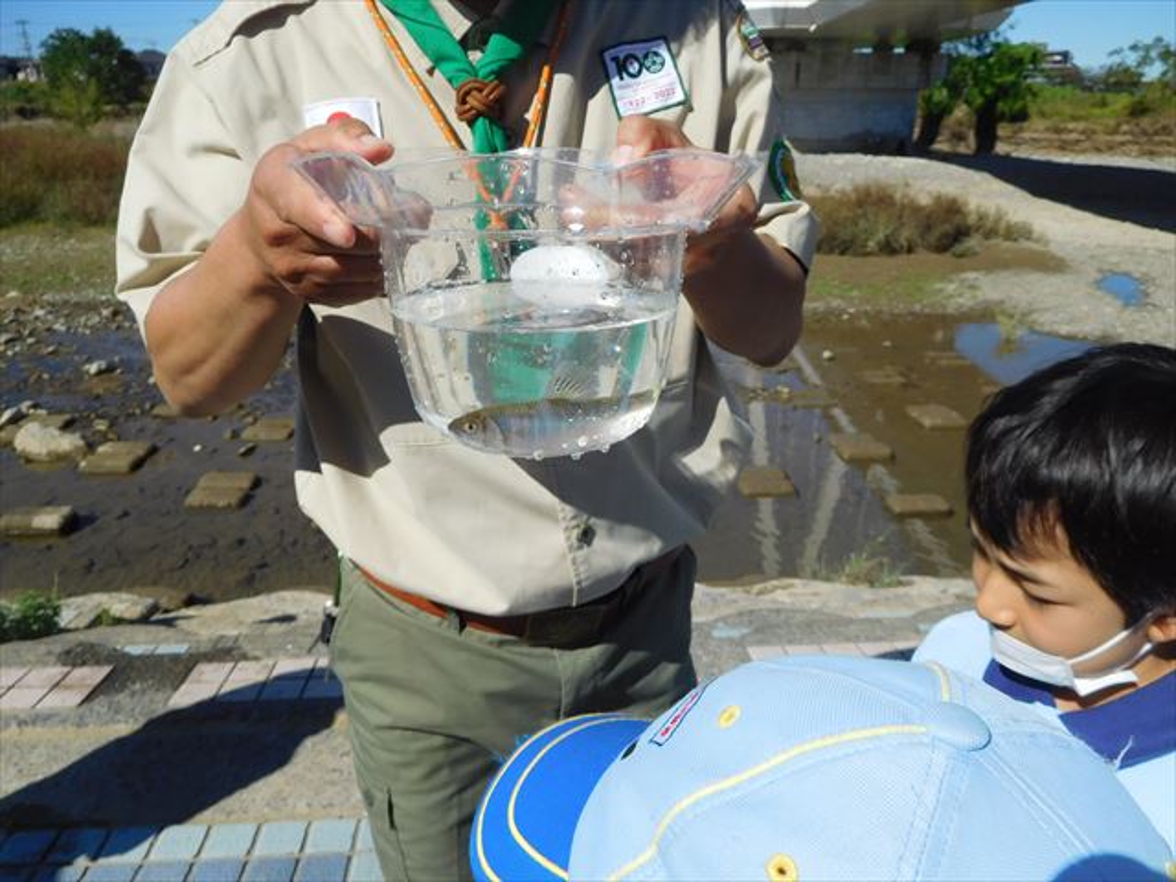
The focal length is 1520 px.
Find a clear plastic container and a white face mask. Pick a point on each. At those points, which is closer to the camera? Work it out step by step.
Clear plastic container: pixel (533, 285), depth ~ 76.7 cm
White face mask: pixel (1081, 666), depth ~ 106.4 cm
Depths: 76.7 < 106.4
Closer to the camera: clear plastic container
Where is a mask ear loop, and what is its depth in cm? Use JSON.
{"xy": [1112, 645], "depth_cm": 104.9}
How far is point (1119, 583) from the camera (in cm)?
103.3
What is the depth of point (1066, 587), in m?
1.05
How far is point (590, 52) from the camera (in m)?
0.99
